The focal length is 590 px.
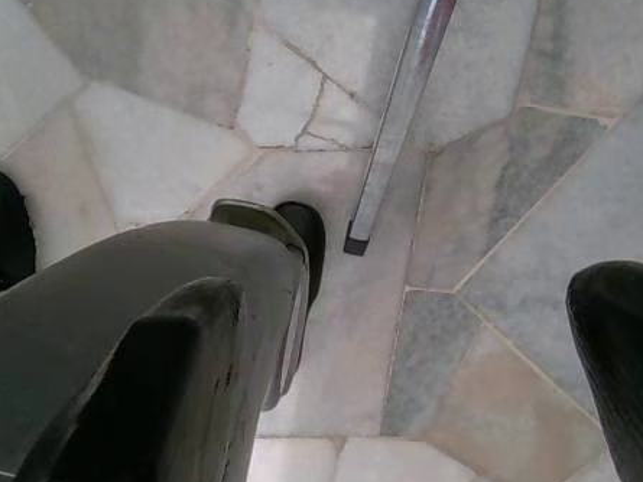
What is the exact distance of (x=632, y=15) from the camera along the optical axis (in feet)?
1.93

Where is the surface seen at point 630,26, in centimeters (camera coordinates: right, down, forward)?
(30.9, -21.4, 59.0)

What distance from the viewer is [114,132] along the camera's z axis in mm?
622

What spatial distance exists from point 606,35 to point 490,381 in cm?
38.0

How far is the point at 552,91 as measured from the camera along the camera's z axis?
60.4 cm

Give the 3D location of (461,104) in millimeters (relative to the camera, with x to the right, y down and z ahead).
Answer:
(143, -138, 599)

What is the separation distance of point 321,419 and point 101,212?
337 millimetres

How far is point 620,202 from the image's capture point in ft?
1.98

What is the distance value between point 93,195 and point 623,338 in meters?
0.63

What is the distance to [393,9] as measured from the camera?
24.25 inches

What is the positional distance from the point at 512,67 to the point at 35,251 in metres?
0.54

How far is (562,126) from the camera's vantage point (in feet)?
1.97

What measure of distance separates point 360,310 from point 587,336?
21.58 inches

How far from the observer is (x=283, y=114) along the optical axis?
62.4 centimetres

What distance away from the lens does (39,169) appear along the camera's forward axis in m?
0.63

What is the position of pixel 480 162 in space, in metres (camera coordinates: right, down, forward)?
(0.164, -0.080, 0.604)

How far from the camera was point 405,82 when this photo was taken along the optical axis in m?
0.56

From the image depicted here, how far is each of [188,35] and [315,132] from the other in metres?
0.16
